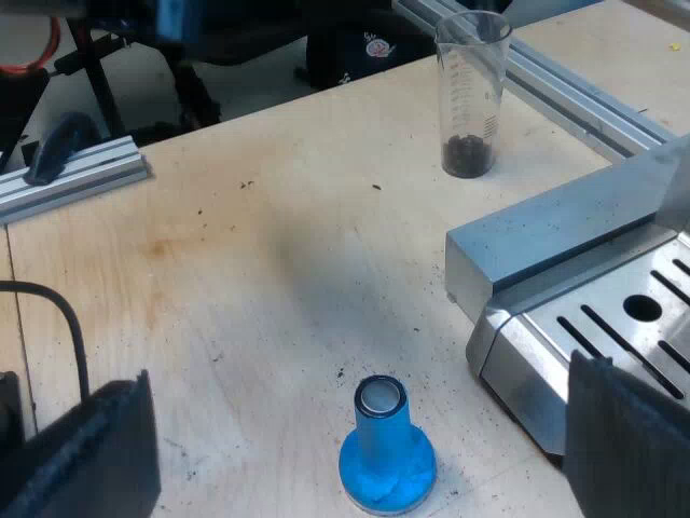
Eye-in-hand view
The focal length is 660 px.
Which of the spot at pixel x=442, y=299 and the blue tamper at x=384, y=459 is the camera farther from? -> Measured from the camera, the farther of the spot at pixel x=442, y=299 and the blue tamper at x=384, y=459 is the spot at pixel x=442, y=299.
